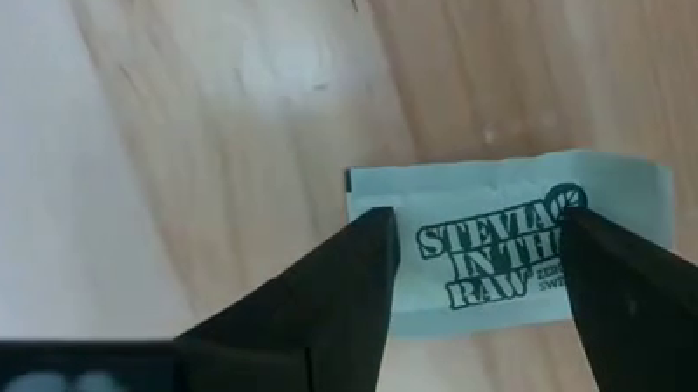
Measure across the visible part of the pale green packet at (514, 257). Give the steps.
True size ≈ 3.0 cm
Endpoints: (507, 161), (520, 324)
Size in pixels = sqrt((520 - 507)^2 + (324 - 161)^2) = 164 px
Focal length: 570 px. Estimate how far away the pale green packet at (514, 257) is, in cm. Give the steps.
Distance from the camera = focal length * true size / size in pixels = 570 * 3.0 / 164 = 10.4 cm
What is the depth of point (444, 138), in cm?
9.3
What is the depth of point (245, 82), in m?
0.091
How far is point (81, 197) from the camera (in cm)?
9.5
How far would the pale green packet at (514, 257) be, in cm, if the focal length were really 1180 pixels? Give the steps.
Distance from the camera = focal length * true size / size in pixels = 1180 * 3.0 / 164 = 21.6 cm
